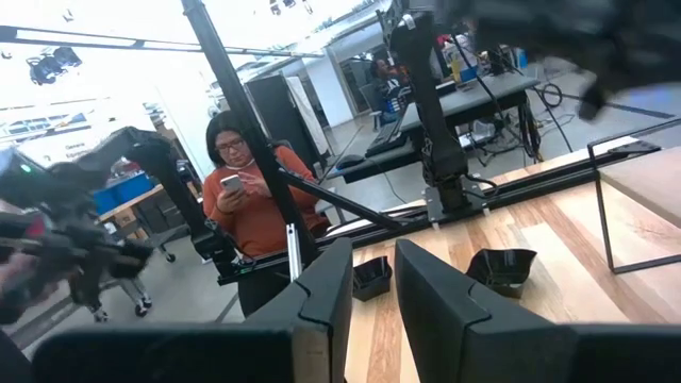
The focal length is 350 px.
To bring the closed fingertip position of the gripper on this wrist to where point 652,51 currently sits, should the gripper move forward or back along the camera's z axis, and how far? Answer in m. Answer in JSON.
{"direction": "forward", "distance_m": 0.139}

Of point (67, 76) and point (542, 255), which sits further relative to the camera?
point (67, 76)

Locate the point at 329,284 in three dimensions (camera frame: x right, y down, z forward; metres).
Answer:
(-0.002, 0.019, 0.073)

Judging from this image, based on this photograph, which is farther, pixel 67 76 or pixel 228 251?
pixel 67 76

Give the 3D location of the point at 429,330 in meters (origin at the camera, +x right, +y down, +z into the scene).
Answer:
(0.020, 0.031, 0.076)

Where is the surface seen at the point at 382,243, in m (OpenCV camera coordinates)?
(0.096, 0.111, 0.772)

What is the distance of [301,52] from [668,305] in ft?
17.27

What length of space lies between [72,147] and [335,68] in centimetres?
343.4

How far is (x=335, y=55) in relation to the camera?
16.624 ft

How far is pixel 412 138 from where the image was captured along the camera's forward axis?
119.5 cm

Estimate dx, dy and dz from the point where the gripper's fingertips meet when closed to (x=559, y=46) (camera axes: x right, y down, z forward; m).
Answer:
(0.172, -0.141, 0.174)

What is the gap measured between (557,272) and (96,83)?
4706mm

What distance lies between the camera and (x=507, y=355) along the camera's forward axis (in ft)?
0.16

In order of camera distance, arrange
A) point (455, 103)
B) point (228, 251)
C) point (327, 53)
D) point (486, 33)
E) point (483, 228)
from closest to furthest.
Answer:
point (486, 33) < point (483, 228) < point (228, 251) < point (455, 103) < point (327, 53)

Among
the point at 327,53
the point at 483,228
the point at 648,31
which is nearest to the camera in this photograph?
the point at 648,31

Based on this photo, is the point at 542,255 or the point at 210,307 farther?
the point at 210,307

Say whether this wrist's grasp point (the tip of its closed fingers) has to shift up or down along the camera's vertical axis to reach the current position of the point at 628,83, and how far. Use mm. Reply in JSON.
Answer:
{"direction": "up", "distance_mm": 105}

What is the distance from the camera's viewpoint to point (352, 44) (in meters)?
5.06

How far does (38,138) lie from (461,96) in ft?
14.06

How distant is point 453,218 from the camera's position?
2.352ft

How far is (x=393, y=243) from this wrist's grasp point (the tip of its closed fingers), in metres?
0.66

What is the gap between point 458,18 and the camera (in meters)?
0.35

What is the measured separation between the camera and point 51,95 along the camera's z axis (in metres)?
3.62

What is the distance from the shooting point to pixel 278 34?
4967 mm

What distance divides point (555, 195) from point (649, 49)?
1.560 ft

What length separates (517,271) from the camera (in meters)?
0.49

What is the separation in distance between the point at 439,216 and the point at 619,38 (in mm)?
499
